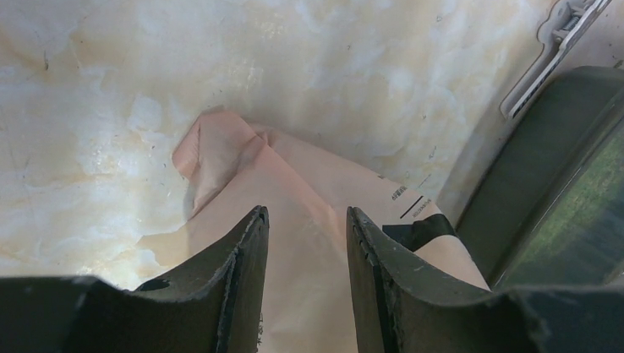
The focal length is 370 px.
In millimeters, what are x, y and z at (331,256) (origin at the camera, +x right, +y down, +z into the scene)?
(9, 36, 167)

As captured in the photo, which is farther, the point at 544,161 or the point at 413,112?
the point at 544,161

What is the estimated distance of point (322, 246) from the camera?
0.551 ft

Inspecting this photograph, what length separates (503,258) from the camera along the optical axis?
0.287 meters

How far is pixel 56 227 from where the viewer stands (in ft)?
0.549

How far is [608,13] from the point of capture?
29.7cm

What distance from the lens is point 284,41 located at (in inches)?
6.95

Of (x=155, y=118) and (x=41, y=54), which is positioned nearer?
(x=41, y=54)

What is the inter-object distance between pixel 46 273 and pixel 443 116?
256 mm

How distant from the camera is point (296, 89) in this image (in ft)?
0.633

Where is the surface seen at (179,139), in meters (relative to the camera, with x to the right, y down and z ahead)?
(-0.064, -0.018, 0.175)

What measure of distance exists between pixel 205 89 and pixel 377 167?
133mm

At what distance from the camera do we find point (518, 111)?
0.292 m

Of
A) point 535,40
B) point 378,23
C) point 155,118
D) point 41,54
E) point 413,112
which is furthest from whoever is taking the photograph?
point 535,40

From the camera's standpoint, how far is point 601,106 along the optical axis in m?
0.261

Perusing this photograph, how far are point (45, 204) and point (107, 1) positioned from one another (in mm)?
93

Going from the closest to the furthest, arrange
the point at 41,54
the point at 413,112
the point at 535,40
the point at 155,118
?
the point at 41,54 → the point at 155,118 → the point at 413,112 → the point at 535,40

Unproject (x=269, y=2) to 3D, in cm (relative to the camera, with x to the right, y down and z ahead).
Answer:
(-1.9, -7.9, 16.4)

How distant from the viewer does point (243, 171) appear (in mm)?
184

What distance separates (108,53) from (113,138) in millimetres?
37

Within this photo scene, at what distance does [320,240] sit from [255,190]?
4.1 centimetres

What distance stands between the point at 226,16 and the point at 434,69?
139 mm

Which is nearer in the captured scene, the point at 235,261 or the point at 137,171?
the point at 235,261
